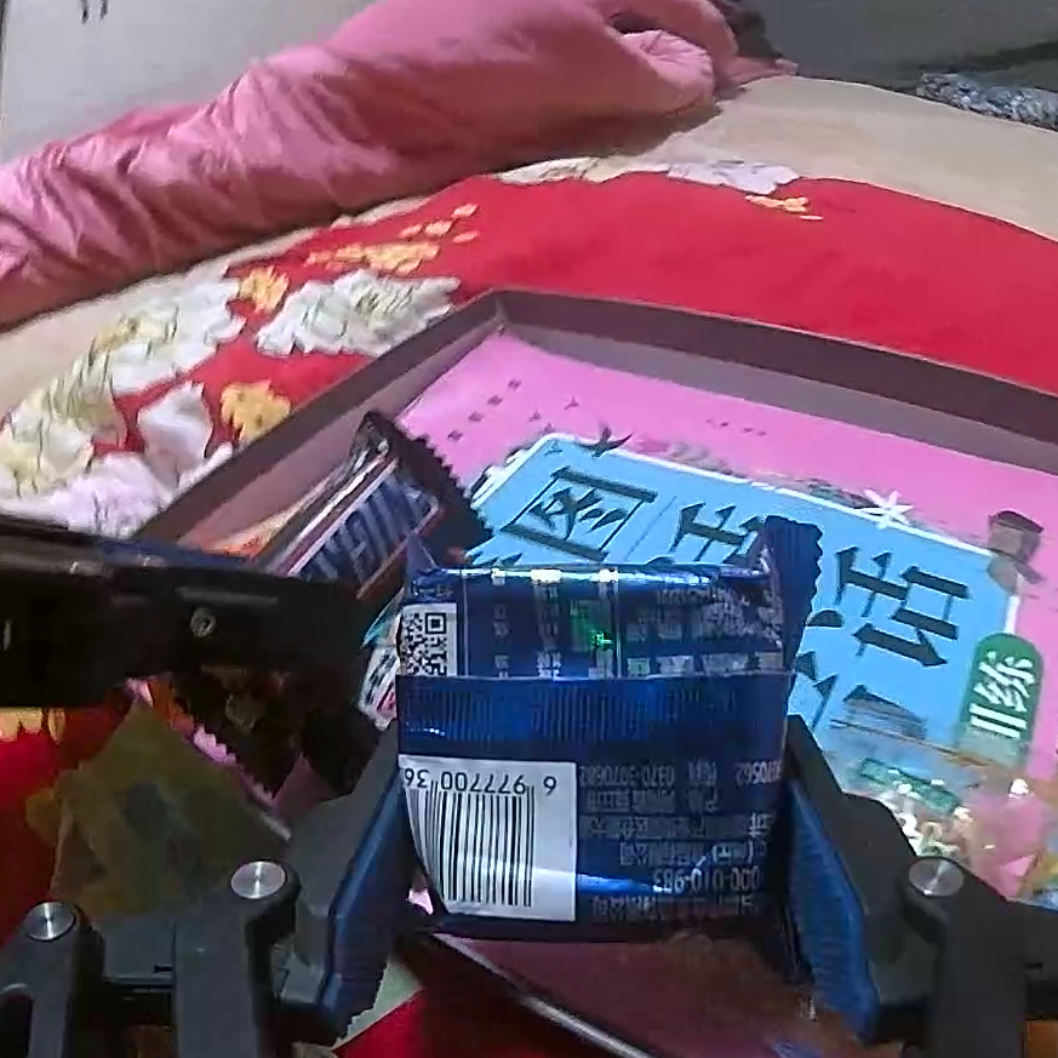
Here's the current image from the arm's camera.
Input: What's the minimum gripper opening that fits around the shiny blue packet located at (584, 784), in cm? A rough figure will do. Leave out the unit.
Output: 5
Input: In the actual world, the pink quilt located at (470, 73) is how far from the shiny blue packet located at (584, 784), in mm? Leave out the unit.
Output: 749
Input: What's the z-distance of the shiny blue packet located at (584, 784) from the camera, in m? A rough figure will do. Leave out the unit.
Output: 0.09
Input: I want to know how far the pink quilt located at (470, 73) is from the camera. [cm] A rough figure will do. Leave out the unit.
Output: 63
